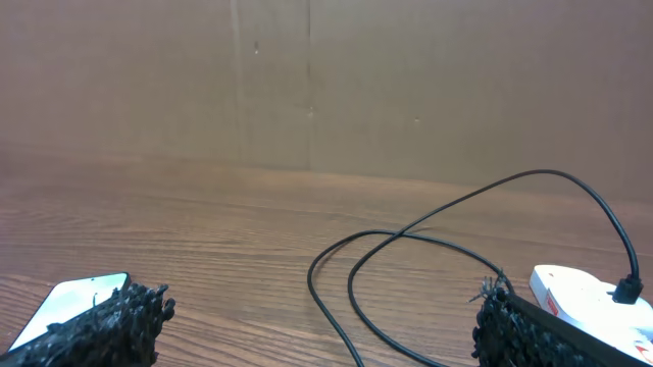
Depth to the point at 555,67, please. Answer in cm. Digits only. 49.6
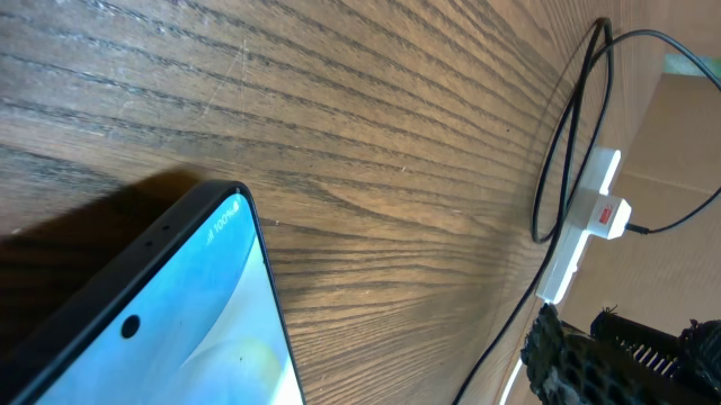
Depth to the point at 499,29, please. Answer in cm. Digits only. 17.3
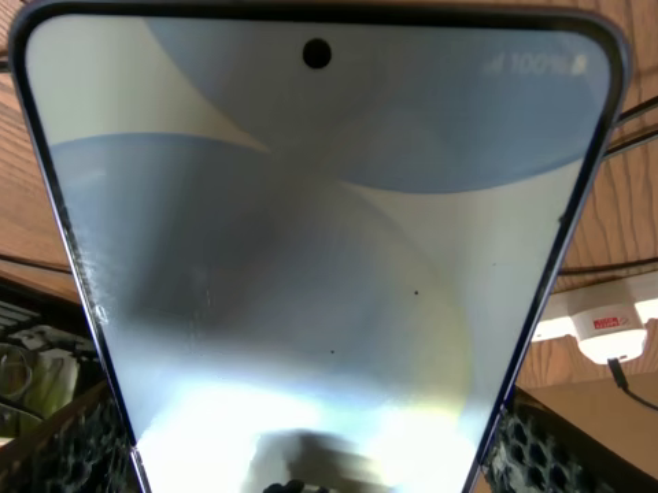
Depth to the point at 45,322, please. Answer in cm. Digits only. 36.5
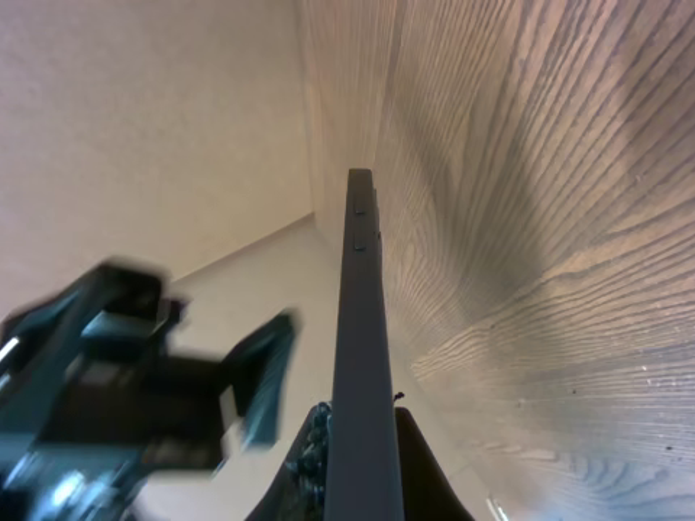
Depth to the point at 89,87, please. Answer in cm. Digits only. 46.8
